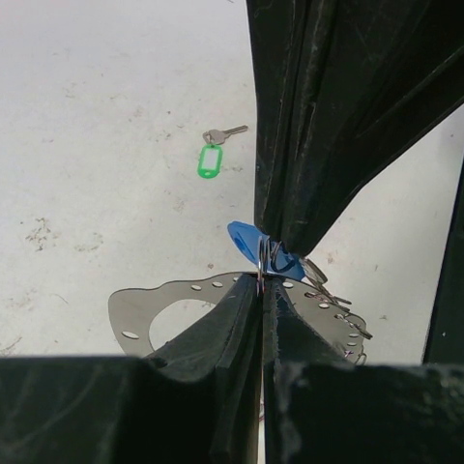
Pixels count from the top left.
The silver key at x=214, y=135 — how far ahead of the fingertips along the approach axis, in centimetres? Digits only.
30.7
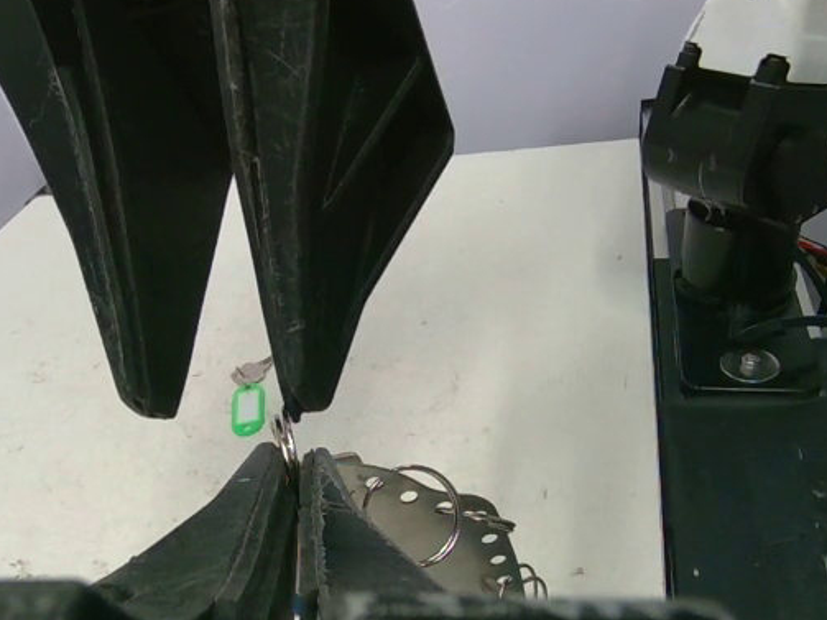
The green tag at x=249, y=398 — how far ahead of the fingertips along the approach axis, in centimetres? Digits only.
22.2
